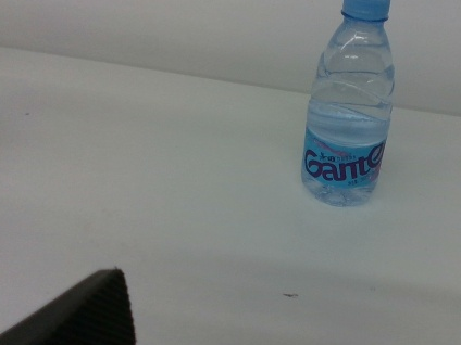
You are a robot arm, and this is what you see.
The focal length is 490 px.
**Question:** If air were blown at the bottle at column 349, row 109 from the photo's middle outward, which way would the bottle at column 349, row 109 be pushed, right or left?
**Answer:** Right.

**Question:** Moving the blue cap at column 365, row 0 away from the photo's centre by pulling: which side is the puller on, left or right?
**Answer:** Right.

